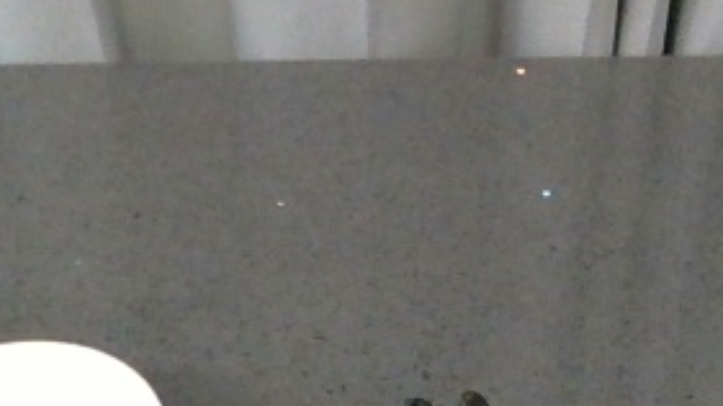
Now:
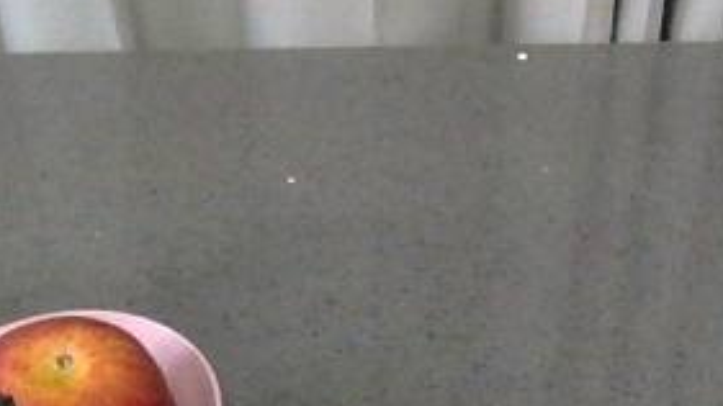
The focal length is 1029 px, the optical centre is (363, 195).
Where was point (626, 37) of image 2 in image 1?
[629, 48]
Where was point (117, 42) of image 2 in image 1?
[100, 52]
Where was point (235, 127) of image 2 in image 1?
[222, 146]
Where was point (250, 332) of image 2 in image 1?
[236, 371]
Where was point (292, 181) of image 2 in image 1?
[281, 204]
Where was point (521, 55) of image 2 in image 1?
[519, 69]
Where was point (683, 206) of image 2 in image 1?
[689, 234]
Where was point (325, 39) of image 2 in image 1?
[317, 52]
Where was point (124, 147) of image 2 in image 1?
[107, 167]
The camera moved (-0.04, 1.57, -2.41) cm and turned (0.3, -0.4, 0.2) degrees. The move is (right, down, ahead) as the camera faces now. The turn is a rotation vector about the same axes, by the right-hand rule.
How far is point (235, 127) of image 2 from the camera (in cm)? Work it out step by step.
In image 1: (222, 146)
Lens distortion: small
Without the rotation = (222, 146) rotated by (-0.3, 0.4, -0.2) degrees = (229, 152)
Shift in y = 152 − 127 = 25 px
Pixels from centre = 152 − 195 = -43 px
Depth = (focal length × move down − pixels from centre × move ahead) / shift = (1029 × 1.57 − (-43) × (-2.41)) / 25 = (1615.53 − 103.63) / 25 = 1511.9 / 25 = 60.5 cm
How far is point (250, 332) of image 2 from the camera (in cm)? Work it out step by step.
In image 1: (236, 371)
Lens distortion: small
Without the rotation = (236, 371) rotated by (-0.3, 0.4, -0.2) degrees = (244, 377)
Shift in y = 377 − 332 = 45 px
Pixels from centre = 377 − 195 = 182 px
Depth = (focal length × move down − pixels from centre × move ahead) / shift = (1029 × 1.57 − 182 × (-2.41)) / 45 = (1615.53 − (-438.62)) / 45 = 2054.15 / 45 = 45.6 cm
